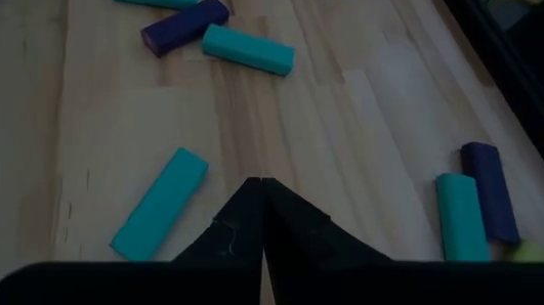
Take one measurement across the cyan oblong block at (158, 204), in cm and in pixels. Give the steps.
Real size ≈ 2.5 cm
Opposite edges: (144, 195), (179, 218)
Apparent size = √((179 − 144)² + (218 − 195)²) = 42 px
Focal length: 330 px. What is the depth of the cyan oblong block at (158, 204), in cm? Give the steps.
Distance = focal length × real size / apparent size = 330 × 2.5 / 42 = 19.6 cm
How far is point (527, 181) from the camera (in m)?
0.265
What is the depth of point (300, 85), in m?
0.279
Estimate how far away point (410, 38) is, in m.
0.326
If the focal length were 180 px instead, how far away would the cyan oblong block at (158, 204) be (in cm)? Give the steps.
Distance = focal length × real size / apparent size = 180 × 2.5 / 42 = 10.7 cm
